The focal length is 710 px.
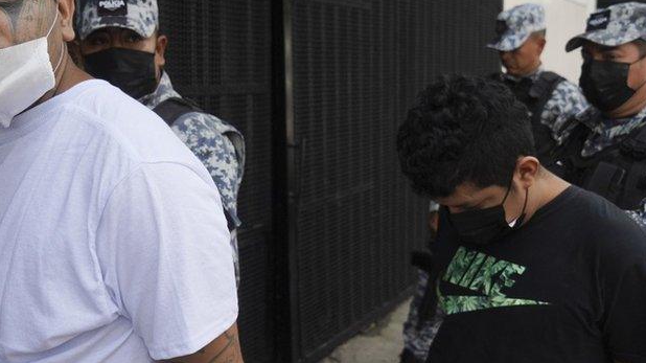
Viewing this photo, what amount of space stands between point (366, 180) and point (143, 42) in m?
2.58

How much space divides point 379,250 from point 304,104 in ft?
4.68

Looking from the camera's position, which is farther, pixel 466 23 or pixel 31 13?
pixel 466 23

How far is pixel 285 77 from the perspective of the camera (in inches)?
145

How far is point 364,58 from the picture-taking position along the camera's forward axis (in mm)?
4514

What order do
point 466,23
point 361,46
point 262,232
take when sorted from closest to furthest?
point 262,232, point 361,46, point 466,23

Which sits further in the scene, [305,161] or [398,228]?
[398,228]

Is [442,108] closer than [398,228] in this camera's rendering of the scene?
Yes

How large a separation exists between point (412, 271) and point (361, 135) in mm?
1406

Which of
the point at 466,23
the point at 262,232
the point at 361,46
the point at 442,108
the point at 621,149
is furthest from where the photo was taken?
the point at 466,23

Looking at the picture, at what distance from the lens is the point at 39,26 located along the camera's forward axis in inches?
44.6

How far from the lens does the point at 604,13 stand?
259cm

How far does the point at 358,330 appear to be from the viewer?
4.67 metres

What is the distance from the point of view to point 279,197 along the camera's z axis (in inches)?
149

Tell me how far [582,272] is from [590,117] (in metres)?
1.26

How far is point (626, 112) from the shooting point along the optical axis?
2494mm

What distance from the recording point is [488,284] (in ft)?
5.46

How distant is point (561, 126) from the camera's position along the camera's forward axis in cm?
283

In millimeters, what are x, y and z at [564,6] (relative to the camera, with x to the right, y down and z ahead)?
(3023, -2192, 9121)

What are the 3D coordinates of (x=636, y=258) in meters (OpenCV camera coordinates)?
(0.64, 0.16, 1.52)

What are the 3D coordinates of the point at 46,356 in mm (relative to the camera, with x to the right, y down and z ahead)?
(-401, 253, 1012)

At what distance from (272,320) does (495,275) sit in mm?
2399

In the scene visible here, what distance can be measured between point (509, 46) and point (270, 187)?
147cm
